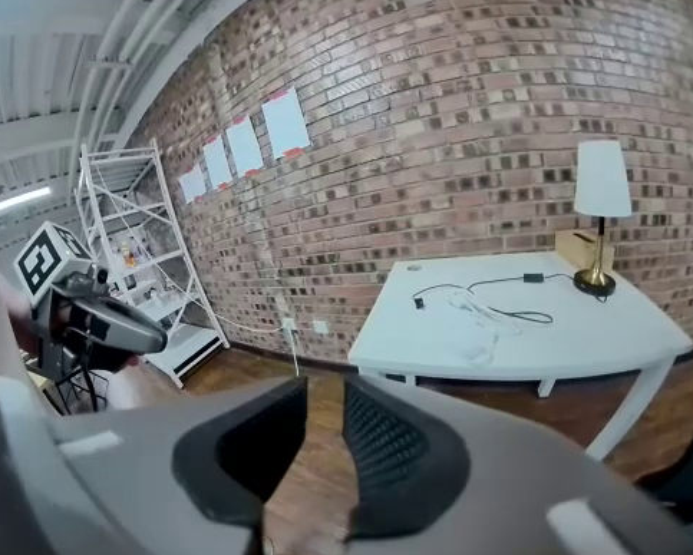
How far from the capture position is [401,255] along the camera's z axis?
0.947m

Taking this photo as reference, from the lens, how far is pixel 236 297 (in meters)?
1.534

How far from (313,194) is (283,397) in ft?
3.276

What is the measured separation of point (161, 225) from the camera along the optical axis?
160.9 centimetres

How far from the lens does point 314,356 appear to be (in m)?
1.448

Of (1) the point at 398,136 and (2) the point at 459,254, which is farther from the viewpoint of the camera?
(2) the point at 459,254

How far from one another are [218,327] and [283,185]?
1502 mm

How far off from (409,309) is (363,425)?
0.520 meters

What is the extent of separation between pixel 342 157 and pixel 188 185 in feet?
3.956

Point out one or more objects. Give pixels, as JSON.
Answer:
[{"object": "thin cord", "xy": [487, 281]}, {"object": "lamp", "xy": [599, 212]}]

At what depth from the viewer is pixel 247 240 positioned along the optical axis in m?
1.248

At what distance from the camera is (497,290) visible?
56.2 cm

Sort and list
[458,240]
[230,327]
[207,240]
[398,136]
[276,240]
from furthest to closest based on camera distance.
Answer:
[230,327] → [207,240] → [276,240] → [458,240] → [398,136]

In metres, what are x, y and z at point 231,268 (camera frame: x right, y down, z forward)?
(-0.816, -0.058, 1.413)

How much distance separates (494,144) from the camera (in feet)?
2.085

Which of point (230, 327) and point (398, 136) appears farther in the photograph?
point (230, 327)

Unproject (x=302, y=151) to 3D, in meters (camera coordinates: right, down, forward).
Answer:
(-0.199, -0.588, 0.899)

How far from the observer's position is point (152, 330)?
0.572ft
